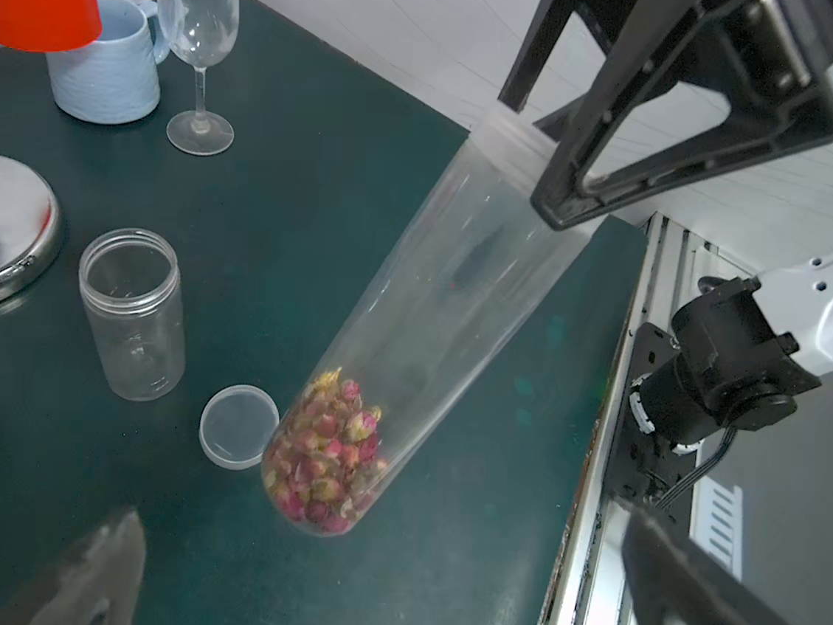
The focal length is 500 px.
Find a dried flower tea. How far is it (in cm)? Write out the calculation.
Location: (329, 458)
Edge pixels: (282, 420), (367, 483)
Size in the image = sqrt((367 - 282)^2 + (483 - 420)^2) = 106 px
Real size: about 4.8 cm
Depth = focal length * real size / size in the image = 500 * 4.8 / 106 = 22.6 cm
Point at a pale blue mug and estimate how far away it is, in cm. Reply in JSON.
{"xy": [102, 67], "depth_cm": 47.4}
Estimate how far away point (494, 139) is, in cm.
16.6
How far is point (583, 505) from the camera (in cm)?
39.7
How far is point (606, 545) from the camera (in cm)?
38.2
